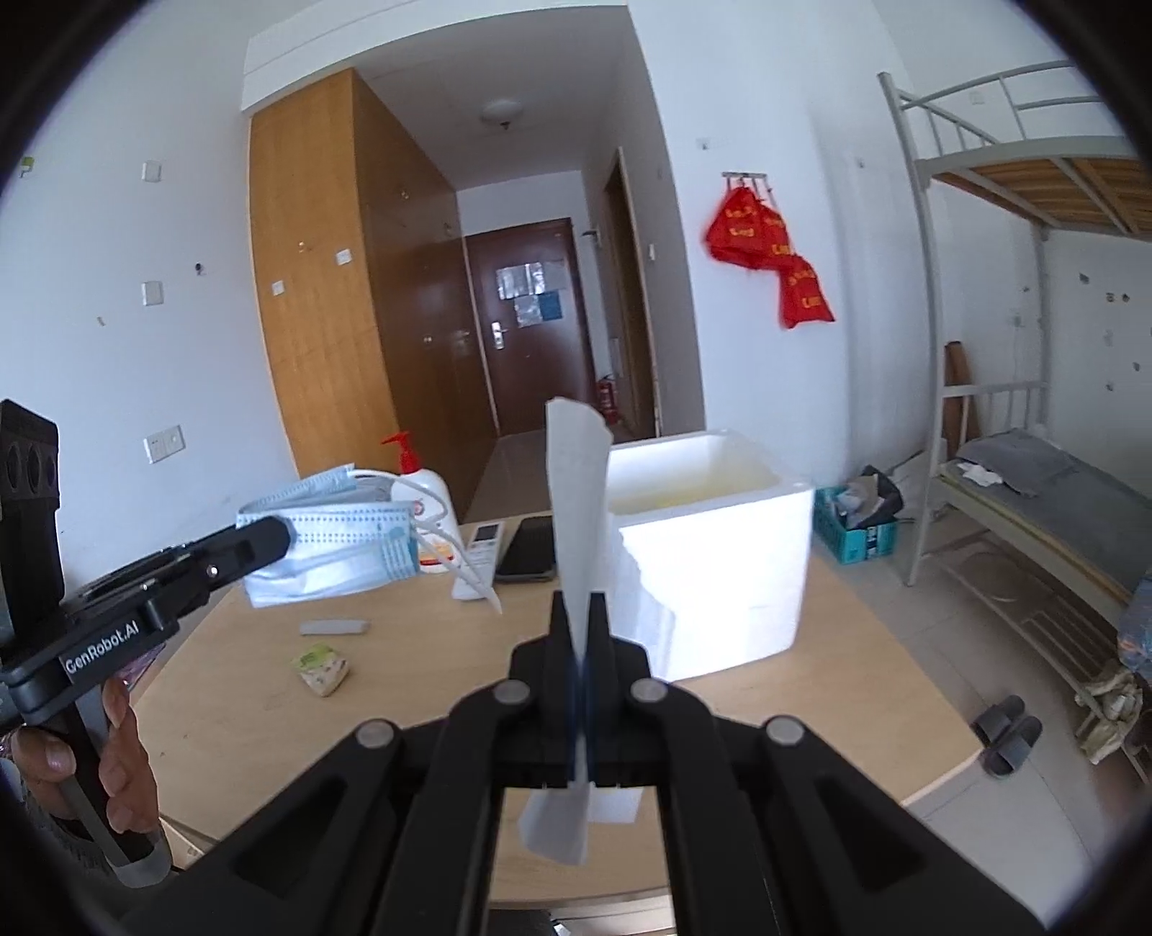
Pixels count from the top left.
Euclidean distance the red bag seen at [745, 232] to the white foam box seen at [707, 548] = 59.8 in
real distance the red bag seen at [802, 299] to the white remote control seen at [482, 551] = 62.2 in
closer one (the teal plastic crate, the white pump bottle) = The white pump bottle
